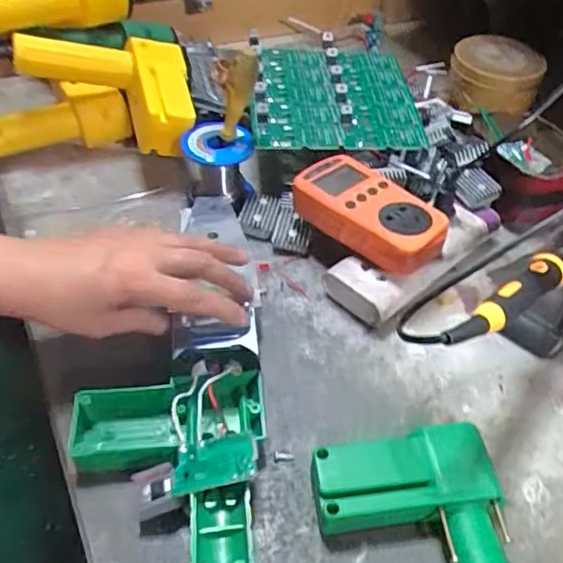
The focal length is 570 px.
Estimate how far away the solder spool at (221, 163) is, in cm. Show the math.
Opposite edges: (217, 121), (217, 196)
Actual span ≈ 6.8 cm
Apparent span = 196 - 121 = 75 px
Distance from the camera = focal length × actual span / apparent span = 570 × 6.8 / 75 = 51.7 cm
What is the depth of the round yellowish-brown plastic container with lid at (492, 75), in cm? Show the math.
Opposite edges: (449, 70), (547, 70)
Actual span ≈ 10.9 cm
Apparent span = 547 - 449 = 98 px
Distance from the camera = focal length × actual span / apparent span = 570 × 10.9 / 98 = 63.4 cm
